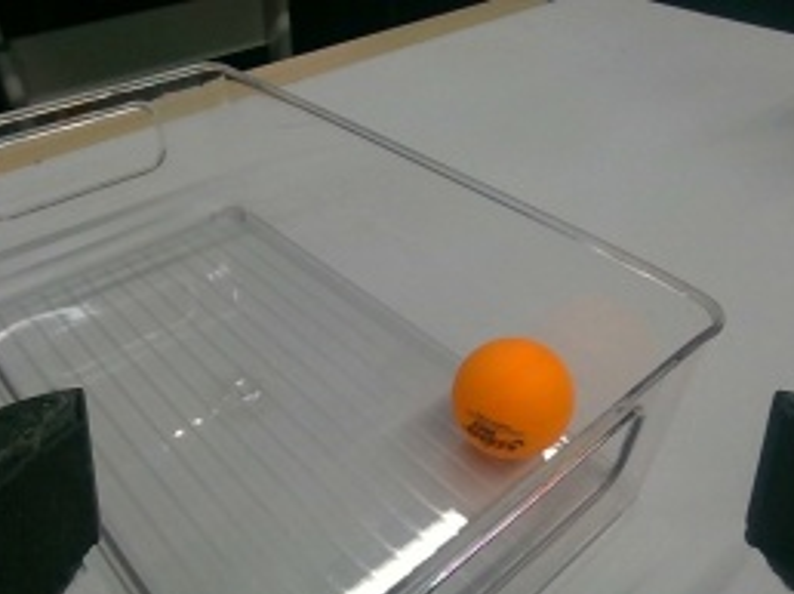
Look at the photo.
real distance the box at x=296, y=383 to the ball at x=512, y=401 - 94 mm
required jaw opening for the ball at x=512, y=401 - 38 mm
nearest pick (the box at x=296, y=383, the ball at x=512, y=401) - the ball
